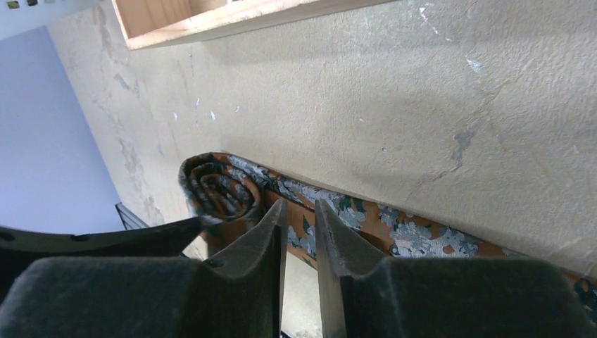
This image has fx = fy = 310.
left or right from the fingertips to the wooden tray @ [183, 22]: Left.
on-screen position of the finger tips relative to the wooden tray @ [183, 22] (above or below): Below.
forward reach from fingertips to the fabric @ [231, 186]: 2.3 in.
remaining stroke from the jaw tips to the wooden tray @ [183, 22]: 2.1 in.
